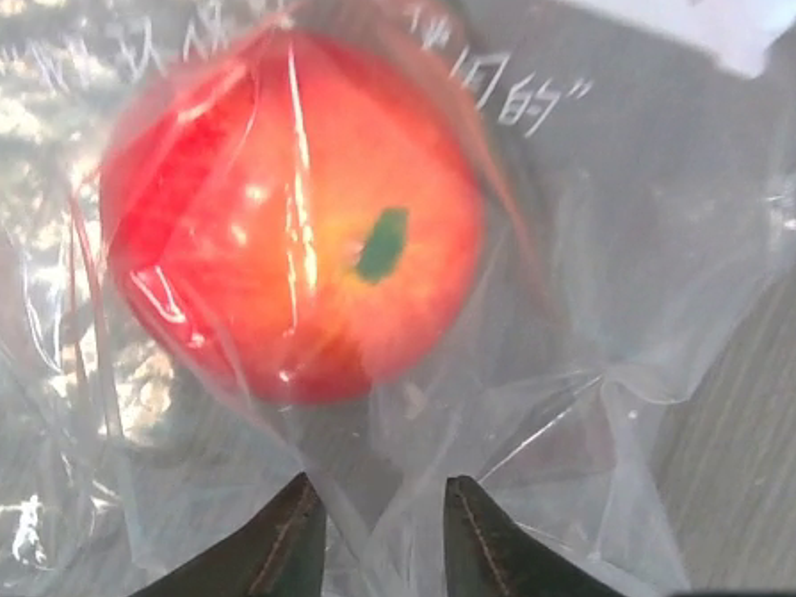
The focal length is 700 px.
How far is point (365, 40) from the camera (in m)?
0.190
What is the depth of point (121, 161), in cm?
16.3
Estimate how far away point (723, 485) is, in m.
0.226
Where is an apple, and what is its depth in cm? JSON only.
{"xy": [292, 205], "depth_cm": 14.9}
